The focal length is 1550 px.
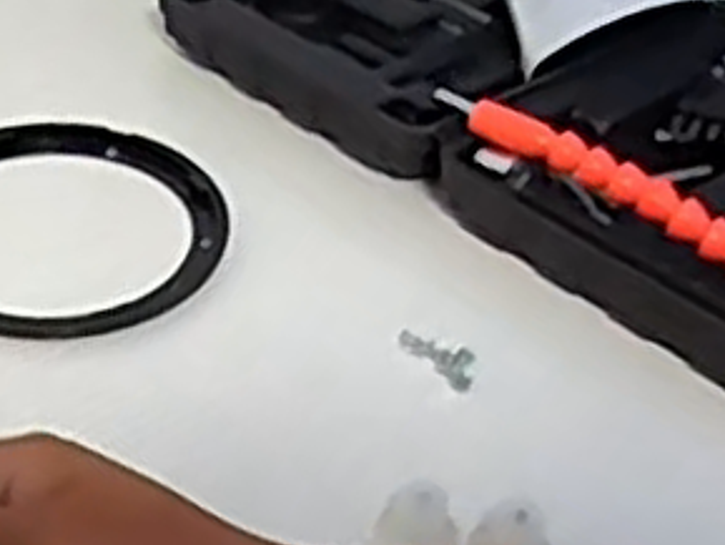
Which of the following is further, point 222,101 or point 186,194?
point 222,101

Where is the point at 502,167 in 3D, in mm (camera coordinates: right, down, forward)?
(54, -41, 616)

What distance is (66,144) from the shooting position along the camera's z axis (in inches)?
25.13

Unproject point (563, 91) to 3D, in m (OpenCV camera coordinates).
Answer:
(0.083, -0.075, 0.659)

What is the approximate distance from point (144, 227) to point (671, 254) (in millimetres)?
199

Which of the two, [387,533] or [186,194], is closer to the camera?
[387,533]

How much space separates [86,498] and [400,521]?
14.8 cm

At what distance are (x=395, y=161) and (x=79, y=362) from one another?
0.542 ft

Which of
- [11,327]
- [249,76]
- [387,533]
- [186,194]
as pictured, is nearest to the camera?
[387,533]

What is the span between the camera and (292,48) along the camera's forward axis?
0.685 meters

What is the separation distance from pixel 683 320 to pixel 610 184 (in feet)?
0.210

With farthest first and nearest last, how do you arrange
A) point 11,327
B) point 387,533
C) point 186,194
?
point 186,194 > point 11,327 > point 387,533

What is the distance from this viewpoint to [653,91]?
2.277 feet

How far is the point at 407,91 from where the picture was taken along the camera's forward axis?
66.1cm

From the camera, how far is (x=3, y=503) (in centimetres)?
36.4

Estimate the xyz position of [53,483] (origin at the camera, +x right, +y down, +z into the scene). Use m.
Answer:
(-0.073, 0.050, 0.365)

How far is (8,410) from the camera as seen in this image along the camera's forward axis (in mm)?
527

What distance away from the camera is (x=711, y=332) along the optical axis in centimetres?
55.2

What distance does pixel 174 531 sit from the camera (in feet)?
1.181

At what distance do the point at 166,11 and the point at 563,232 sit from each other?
0.743 ft

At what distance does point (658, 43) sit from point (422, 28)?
4.05 inches

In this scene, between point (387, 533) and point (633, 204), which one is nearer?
point (387, 533)

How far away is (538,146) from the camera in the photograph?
0.608 metres
